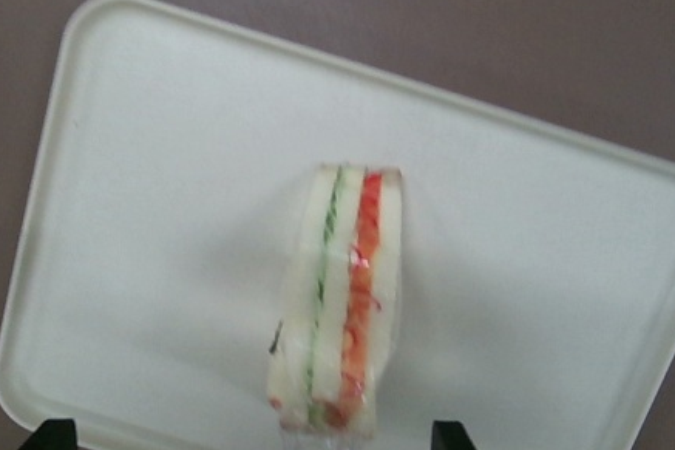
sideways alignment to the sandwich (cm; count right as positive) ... 3.1
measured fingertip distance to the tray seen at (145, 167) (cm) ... 21.9
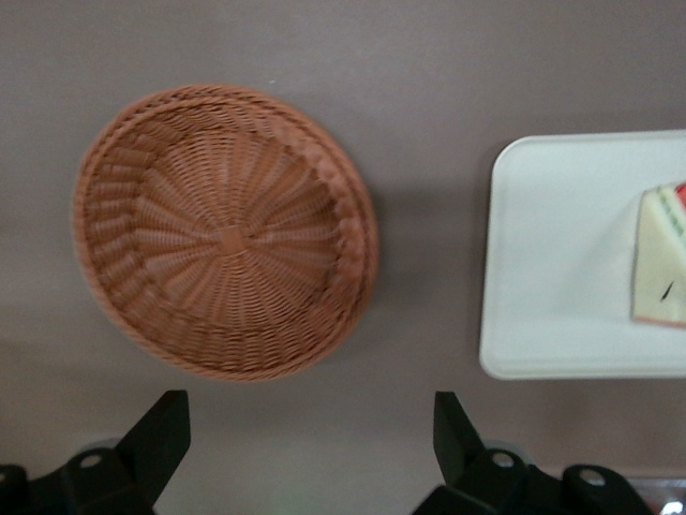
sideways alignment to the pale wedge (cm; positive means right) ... 34.0
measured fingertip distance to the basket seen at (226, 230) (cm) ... 30.3
